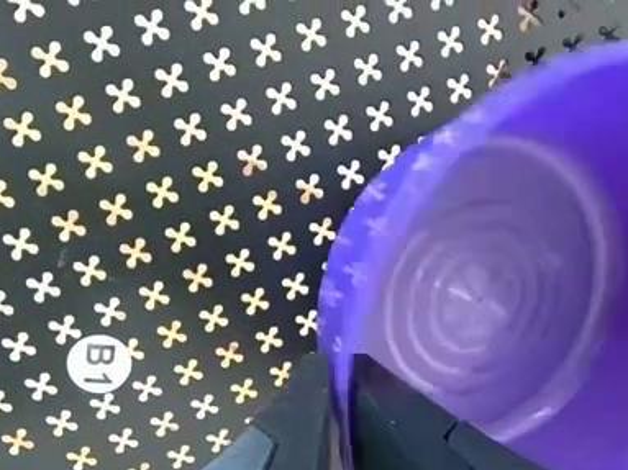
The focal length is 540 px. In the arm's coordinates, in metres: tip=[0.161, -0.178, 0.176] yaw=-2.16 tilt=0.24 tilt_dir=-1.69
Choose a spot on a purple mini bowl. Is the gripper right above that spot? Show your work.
Purple mini bowl: pixel (564, 280)
Going straight down, the gripper lands at: (306, 326)
Error right in the picture ≈ 0.073 m
Error up in the picture ≈ 0.011 m
Picture right, in the arm's axes = (cos(yaw), sin(yaw)) = (cos(-2.16), sin(-2.16)) = (-0.556, -0.831)
Picture up, in the arm's axes = (-sin(yaw), cos(yaw)) = (0.831, -0.556)
Move = error right * picture right + error up * picture up = 0.073 * (-0.556, -0.831) + 0.011 * (0.831, -0.556) = (-0.031, -0.067) m
Goal = tip + move = (0.161, -0.178) + (-0.031, -0.067) = (0.130, -0.245) m
Distance to move = sqrt((-0.031)^2 + (-0.067)^2) = 0.074 m
Lined up (within 0.02 m)? 0.074 >= 0.02, so no
